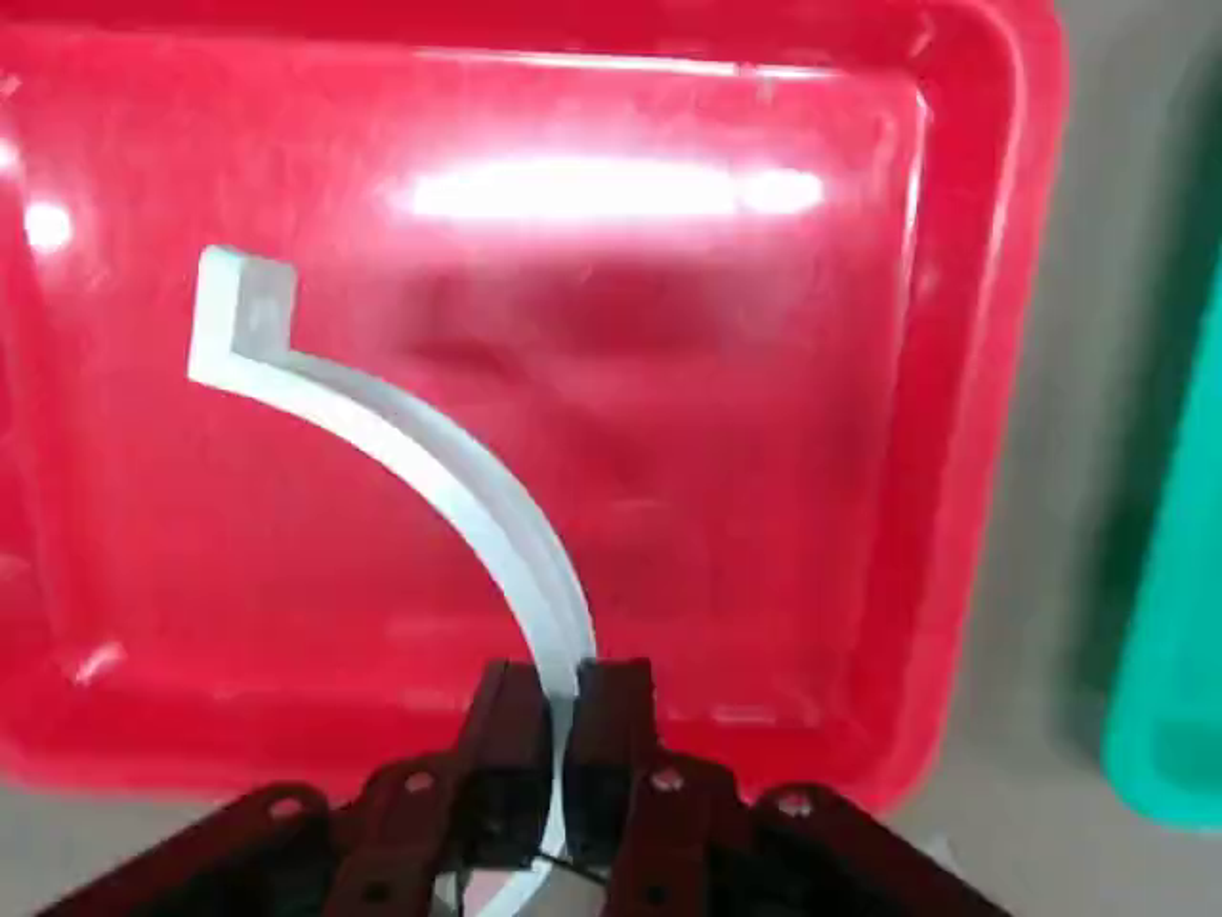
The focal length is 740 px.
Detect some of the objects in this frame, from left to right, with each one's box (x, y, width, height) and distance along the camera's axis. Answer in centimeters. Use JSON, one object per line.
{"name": "red plastic tray", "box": [0, 0, 1064, 806], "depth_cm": 23.0}
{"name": "green plastic tray", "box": [1104, 271, 118, 556], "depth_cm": 26.2}

